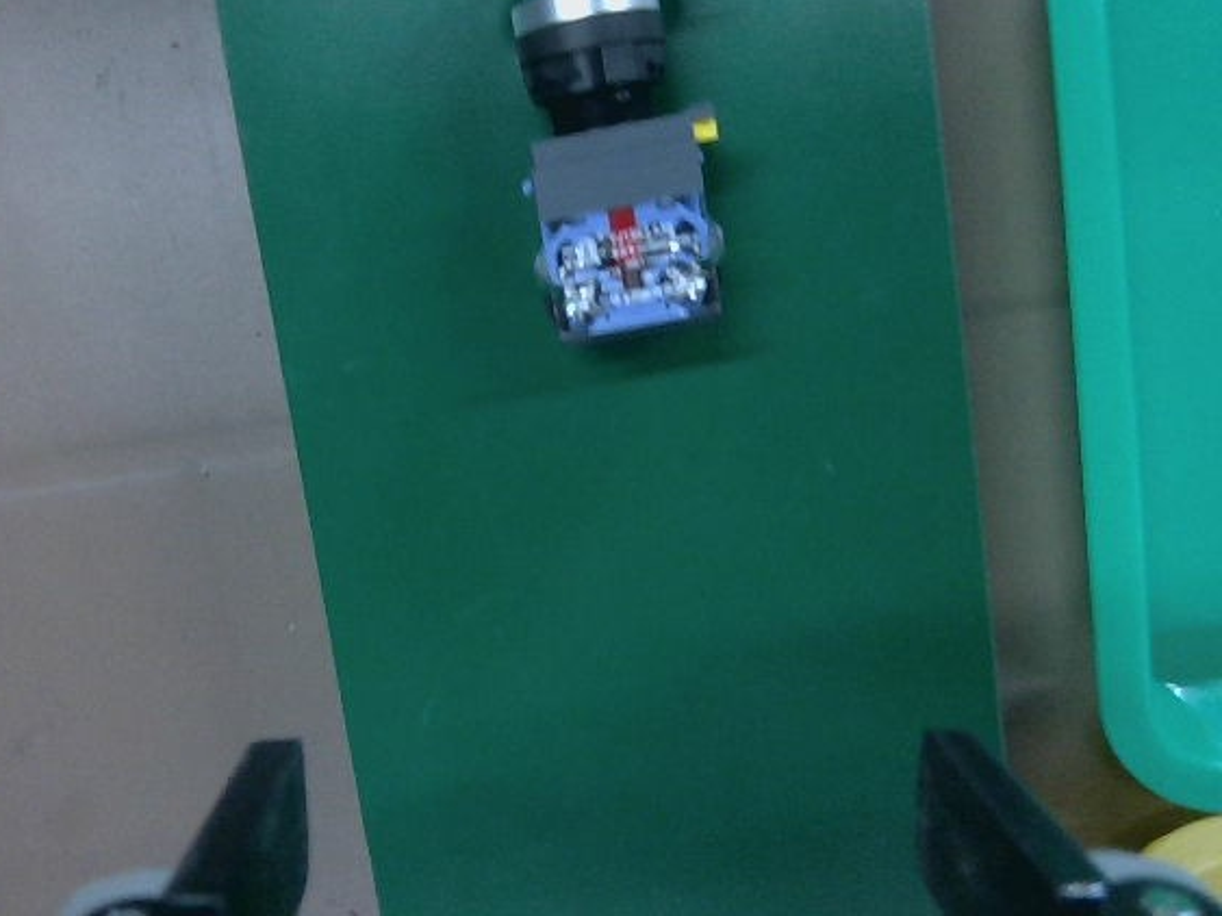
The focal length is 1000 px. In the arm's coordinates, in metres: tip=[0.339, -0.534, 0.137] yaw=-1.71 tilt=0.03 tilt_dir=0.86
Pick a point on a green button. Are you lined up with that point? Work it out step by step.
Green button: at (611, 157)
Going straight down, the gripper lands at: (593, 633)
Gap right in the image ~ 0.004 m
Gap up in the image ~ 0.103 m
Image right, in the arm's axes = (cos(yaw), sin(yaw)) = (cos(-1.71), sin(-1.71)) = (-0.139, -0.990)
Image up, in the arm's axes = (-sin(yaw), cos(yaw)) = (0.990, -0.139)
Move = gap right * image right + gap up * image up = 0.004 * (-0.139, -0.990) + 0.103 * (0.990, -0.139) = (0.101, -0.018) m
Target = tip + move = (0.339, -0.534) + (0.101, -0.018) = (0.440, -0.552) m
Distance to move = sqrt(0.101**2 + (-0.018)**2) = 0.103 m
Lined up (within 0.02 m)? 0.103 >= 0.02, so no
